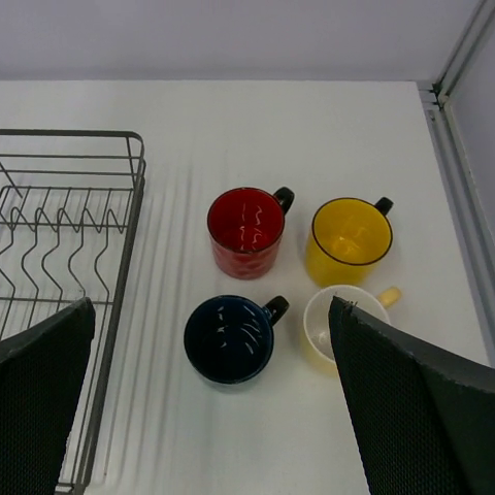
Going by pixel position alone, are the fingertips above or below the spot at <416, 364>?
above
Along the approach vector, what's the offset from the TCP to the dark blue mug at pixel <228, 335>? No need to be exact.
14 cm
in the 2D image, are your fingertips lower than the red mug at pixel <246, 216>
yes
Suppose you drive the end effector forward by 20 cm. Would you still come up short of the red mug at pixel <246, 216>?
yes
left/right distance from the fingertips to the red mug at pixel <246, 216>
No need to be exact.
right by 5 cm
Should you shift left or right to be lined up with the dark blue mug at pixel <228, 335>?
right
